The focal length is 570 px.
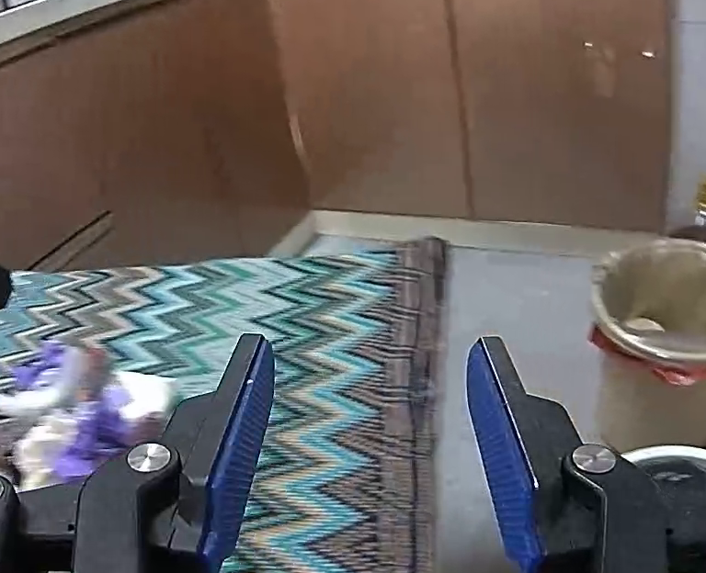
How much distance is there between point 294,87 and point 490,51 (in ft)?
1.621

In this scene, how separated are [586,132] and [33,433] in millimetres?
1095

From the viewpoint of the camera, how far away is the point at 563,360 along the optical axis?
1010 mm

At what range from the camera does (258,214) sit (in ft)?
4.323

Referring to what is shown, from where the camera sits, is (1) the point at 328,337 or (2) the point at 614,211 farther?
(2) the point at 614,211

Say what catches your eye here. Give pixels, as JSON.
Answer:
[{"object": "white bowl", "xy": [687, 479]}]

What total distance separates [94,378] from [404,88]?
0.970 metres

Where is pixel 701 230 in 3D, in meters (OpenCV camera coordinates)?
(0.573, -0.074, 0.805)

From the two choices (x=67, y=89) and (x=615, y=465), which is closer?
(x=615, y=465)

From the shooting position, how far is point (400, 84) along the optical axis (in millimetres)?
1188

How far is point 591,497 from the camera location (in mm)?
74

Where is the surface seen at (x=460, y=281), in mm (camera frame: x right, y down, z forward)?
(243, -9, 1276)

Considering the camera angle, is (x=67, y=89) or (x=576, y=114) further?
(x=576, y=114)

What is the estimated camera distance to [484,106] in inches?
44.68

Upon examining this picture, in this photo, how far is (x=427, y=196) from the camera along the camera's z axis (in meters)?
1.338

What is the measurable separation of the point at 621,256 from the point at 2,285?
80.3 centimetres

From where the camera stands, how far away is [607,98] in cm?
100.7

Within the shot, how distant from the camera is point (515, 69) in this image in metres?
1.056
